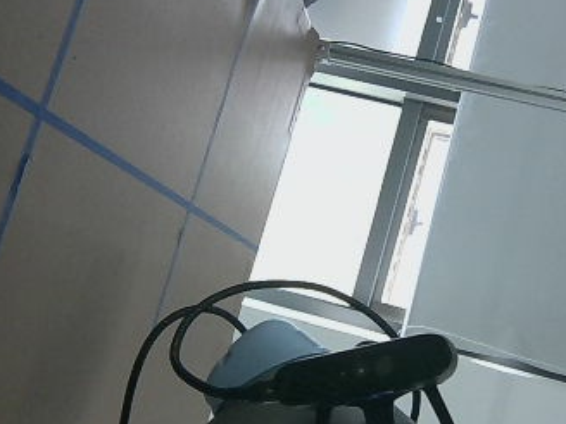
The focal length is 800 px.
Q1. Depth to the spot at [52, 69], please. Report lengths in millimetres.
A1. about 674 mm

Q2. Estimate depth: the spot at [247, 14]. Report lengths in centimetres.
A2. about 107.8 cm

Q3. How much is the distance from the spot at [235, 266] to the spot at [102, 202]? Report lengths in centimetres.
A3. about 52.2 cm

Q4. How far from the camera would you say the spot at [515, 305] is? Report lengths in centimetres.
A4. about 243.9 cm

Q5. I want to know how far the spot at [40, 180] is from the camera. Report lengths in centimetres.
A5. about 69.9 cm

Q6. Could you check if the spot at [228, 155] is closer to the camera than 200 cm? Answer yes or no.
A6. yes

